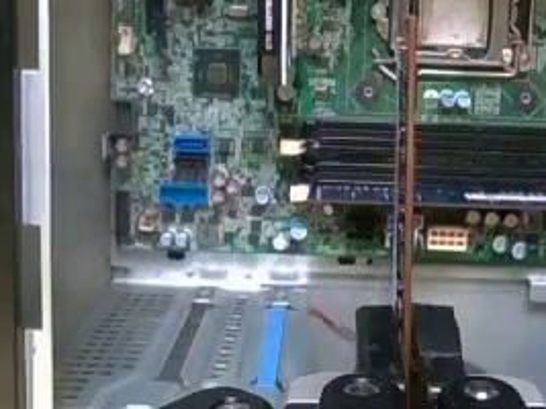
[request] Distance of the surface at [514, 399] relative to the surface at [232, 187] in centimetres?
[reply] 27.8 cm
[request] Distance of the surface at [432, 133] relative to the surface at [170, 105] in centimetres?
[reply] 12.5 cm
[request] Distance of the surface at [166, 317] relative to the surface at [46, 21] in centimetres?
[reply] 17.5 cm
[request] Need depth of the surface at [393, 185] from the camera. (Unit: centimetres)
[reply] 37.6 cm
